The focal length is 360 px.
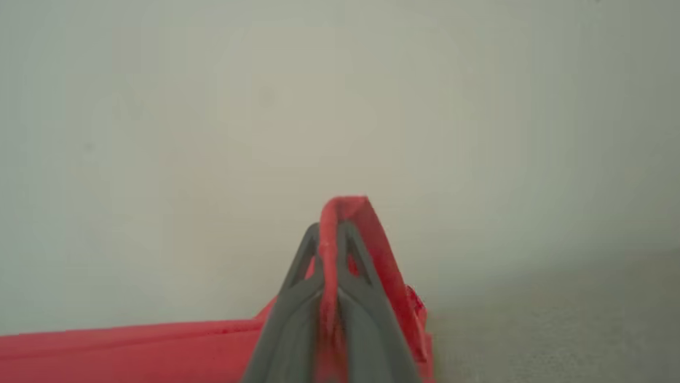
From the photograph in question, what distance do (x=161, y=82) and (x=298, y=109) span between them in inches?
6.29

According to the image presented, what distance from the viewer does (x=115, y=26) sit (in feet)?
1.316

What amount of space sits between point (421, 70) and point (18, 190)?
551 mm

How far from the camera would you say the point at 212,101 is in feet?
1.350

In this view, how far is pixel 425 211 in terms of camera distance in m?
0.415

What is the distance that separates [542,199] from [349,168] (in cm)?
22.0

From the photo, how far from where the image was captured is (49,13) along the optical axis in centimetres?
40.7

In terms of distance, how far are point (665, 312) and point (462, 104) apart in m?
0.249

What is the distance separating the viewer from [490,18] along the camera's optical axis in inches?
13.71

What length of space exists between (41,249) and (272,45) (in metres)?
0.454

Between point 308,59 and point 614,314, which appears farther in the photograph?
point 308,59

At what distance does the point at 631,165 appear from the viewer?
36.8cm

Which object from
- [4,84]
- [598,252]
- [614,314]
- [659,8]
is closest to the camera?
[614,314]

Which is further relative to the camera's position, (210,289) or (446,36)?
(210,289)

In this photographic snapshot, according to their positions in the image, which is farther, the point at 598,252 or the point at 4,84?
the point at 4,84

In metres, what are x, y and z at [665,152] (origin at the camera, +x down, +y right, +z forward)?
(-0.042, 0.342, 0.359)

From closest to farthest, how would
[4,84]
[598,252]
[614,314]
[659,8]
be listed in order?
[614,314]
[659,8]
[598,252]
[4,84]

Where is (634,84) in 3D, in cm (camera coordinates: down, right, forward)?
(-10.6, 29.2, 34.6)

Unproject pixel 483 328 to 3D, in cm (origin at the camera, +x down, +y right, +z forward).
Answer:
(11.4, 12.1, 28.4)

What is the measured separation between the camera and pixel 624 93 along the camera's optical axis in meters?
0.349

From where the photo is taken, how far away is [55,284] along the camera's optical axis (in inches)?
20.69

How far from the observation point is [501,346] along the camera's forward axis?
26.1 centimetres

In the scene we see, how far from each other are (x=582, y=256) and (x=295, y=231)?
346 mm
